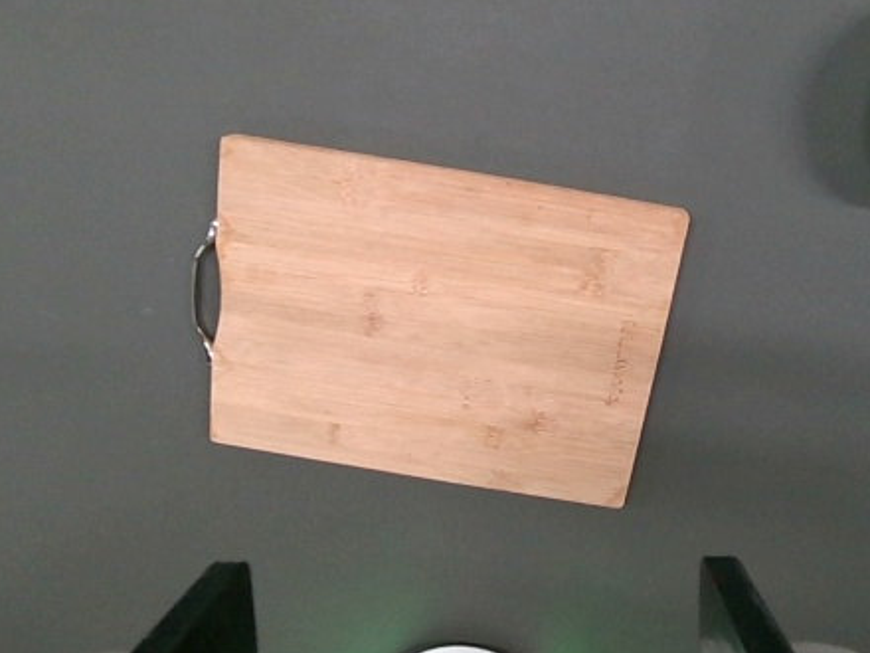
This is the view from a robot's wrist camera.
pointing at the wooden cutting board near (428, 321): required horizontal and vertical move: 64 mm to the left and 25 mm up
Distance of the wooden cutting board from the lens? 564 mm
